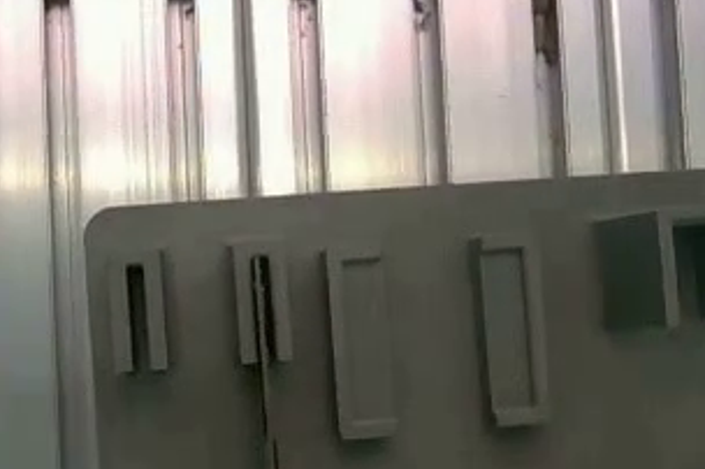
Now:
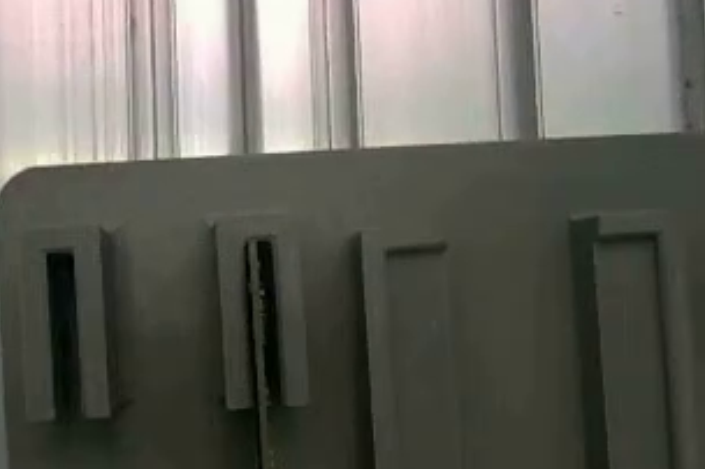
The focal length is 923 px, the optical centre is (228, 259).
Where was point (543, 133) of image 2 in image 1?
[451, 174]
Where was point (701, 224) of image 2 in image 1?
[555, 238]
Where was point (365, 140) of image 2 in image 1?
[330, 184]
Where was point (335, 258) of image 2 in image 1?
[309, 264]
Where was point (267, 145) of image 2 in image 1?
[264, 188]
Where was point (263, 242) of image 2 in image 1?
[263, 257]
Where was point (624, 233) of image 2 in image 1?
[500, 248]
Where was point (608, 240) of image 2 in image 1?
[489, 253]
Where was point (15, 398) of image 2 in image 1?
[99, 359]
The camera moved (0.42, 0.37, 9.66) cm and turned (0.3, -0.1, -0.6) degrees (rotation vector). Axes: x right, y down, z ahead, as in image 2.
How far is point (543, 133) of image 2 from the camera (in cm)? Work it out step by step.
Match in image 1: (451, 174)
Lens distortion: small
With the camera's turn undone = (451, 174) rotated by (-0.3, 0.1, 0.6) degrees = (453, 181)
Shift in x = 453 - 543 = -90 px
Pixels from centre = 453 - 228 = 225 px
Depth = (focal length * move right - pixels from centre * move ahead) / shift = (923 * 0.42 - 225 * 9.66) / (-90) = (387.66 - 2173.5) / (-90) = -1785.84 / (-90) = 19.8 cm
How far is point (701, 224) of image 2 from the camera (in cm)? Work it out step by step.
Match in image 1: (555, 238)
Lens distortion: small
With the camera's turn undone = (555, 238) rotated by (-0.3, 0.1, 0.6) degrees = (557, 246)
Shift in x = 557 - 701 = -144 px
Pixels from centre = 557 - 228 = 329 px
Depth = (focal length * move right - pixels from centre * move ahead) / shift = (923 * 0.42 - 329 * 9.66) / (-144) = (387.66 - 3178.14) / (-144) = -2790.48 / (-144) = 19.4 cm
